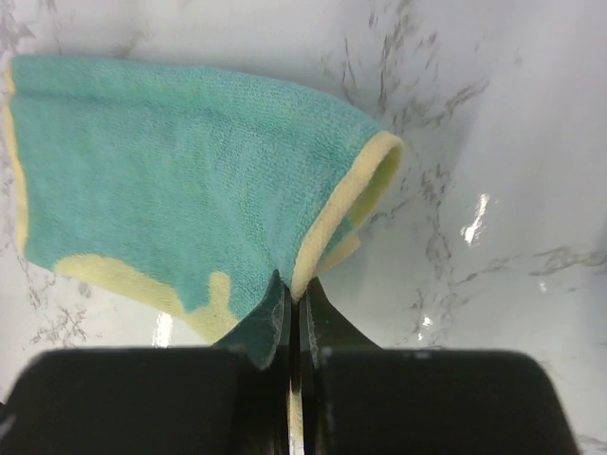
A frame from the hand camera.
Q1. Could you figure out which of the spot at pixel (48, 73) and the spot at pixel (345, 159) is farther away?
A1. The spot at pixel (48, 73).

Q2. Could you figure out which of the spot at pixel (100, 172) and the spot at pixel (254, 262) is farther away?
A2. The spot at pixel (100, 172).

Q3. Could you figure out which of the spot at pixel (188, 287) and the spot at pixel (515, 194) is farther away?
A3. The spot at pixel (188, 287).

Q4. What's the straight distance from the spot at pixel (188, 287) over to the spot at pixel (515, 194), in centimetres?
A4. 17 cm.

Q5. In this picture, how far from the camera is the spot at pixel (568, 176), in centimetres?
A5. 15 cm.

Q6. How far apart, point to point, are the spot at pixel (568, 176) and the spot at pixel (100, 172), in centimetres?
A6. 24 cm.

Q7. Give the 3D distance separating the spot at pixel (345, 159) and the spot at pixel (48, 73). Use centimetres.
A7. 20 cm.

